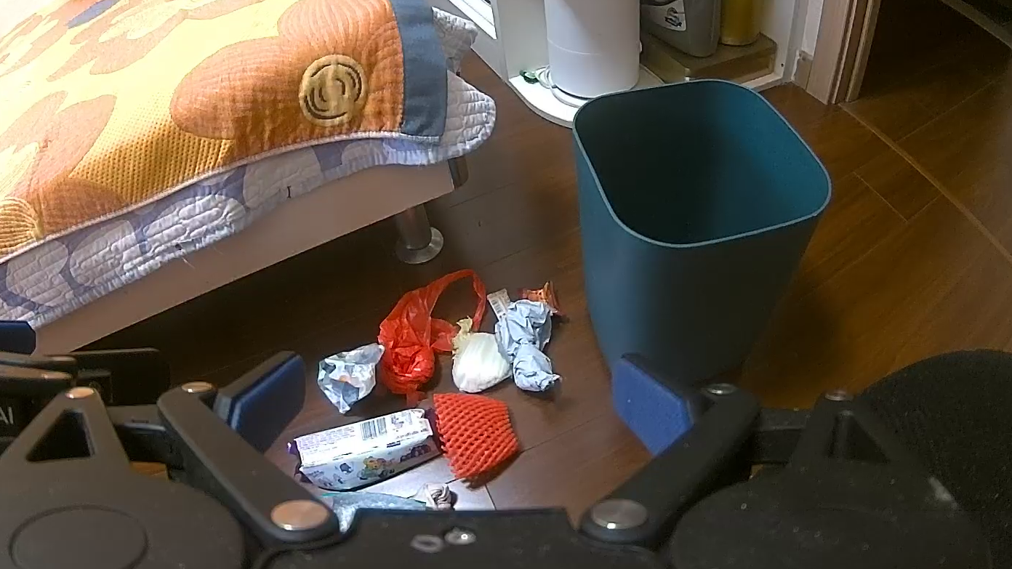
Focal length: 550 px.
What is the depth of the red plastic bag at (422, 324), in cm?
60.5
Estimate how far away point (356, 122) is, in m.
0.471
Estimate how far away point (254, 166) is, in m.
0.462
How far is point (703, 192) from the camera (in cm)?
54.7
